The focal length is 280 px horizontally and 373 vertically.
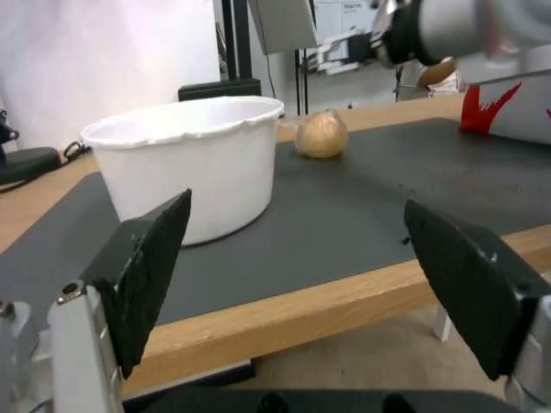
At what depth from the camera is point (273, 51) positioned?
199.4 cm

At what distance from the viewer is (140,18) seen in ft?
2.292

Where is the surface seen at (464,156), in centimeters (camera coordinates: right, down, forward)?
(29.8, -6.0, 43.3)

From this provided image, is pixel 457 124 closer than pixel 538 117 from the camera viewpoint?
No

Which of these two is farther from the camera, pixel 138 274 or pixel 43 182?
pixel 43 182

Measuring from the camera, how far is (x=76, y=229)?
1.108 ft

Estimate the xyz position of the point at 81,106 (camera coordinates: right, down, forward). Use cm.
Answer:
(-50.7, -20.0, 72.2)

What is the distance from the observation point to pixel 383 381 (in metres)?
1.039

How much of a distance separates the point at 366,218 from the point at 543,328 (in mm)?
241

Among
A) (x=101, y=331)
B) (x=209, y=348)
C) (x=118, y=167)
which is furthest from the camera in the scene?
(x=118, y=167)

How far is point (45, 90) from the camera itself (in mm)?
694

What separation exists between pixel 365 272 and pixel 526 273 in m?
0.166

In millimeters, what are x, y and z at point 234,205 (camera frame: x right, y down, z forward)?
(-41, -2, 286)

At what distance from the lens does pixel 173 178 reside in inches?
9.86

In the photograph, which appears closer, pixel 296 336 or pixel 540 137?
pixel 296 336

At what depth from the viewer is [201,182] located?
0.258m

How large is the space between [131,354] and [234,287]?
0.508 feet

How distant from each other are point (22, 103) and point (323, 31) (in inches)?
102.61

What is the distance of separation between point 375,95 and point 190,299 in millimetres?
3415

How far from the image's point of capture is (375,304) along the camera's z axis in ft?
0.732

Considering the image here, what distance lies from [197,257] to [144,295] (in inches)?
7.34

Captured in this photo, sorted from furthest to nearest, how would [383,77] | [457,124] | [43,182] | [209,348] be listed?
1. [383,77]
2. [457,124]
3. [43,182]
4. [209,348]

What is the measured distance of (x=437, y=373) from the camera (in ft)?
3.447
